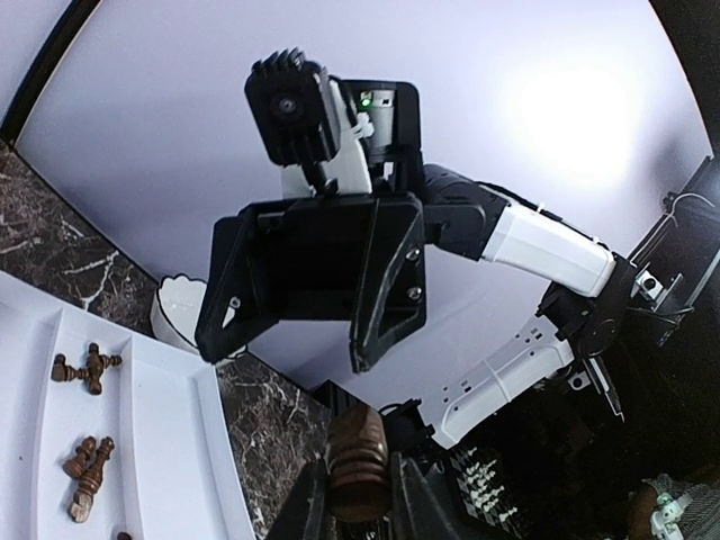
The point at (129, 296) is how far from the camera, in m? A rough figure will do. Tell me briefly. The point at (129, 296) is at a depth of 0.44 m.
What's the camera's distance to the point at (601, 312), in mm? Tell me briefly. The point at (601, 312) is at a depth of 356 mm.
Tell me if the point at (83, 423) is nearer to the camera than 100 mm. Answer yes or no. no
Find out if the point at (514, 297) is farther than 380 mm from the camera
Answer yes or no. yes
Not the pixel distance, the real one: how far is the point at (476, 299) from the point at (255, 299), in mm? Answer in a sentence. In the real scene, the point at (476, 299) and the point at (255, 299) are separated by 526 mm, point to point.
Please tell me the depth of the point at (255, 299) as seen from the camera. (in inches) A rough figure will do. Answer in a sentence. The point at (255, 299) appears at a camera distance of 8 in.
